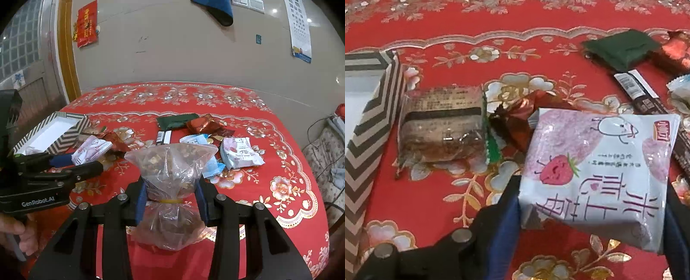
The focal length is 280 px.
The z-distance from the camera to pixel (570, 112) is 12.0cm.
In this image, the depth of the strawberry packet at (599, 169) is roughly 10.2cm.
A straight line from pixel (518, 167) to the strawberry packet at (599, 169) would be 7.5cm long.
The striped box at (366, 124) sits 14.5cm from the camera.
